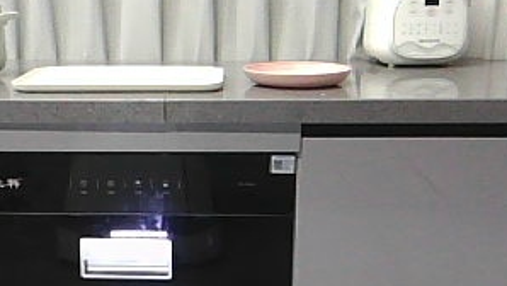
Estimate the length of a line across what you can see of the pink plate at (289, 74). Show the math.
True span ~ 17.2 cm
Edge pixels: (249, 74), (347, 74)
Apparent span = 347 - 249 = 98 px
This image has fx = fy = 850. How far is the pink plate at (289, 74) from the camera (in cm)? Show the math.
Depth = focal length * true span / apparent span = 850 * 17.2 / 98 = 149.2 cm
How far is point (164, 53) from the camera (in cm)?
198.9
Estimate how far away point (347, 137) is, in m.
1.389
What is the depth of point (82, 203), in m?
1.460
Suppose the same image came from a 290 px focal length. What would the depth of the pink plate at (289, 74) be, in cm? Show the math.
Depth = focal length * true span / apparent span = 290 * 17.2 / 98 = 50.9 cm
